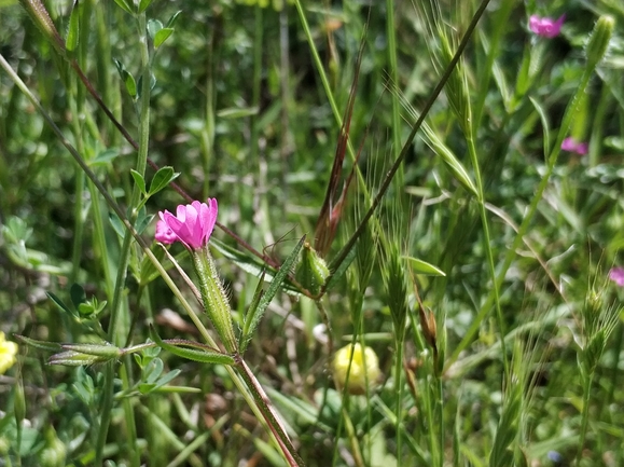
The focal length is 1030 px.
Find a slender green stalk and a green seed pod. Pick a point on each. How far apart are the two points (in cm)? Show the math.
Slender green stalk: pixel (122, 268), depth ≈ 14.4 cm
Green seed pod: pixel (215, 298), depth ≈ 12.9 cm
Offset across the image ≈ 1.5 cm
Depth offset = 14.4 − 12.9 = 1.5 cm
Total distance = √(offset across the image² + depth offset²) = √(1.5² + 1.5²) = 2.1 cm
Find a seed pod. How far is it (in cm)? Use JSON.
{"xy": [312, 270], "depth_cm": 14.6}
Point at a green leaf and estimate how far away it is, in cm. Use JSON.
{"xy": [267, 297], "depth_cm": 13.1}
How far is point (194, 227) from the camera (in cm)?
13.2
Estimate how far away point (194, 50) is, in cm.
25.0
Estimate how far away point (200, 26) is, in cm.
24.7
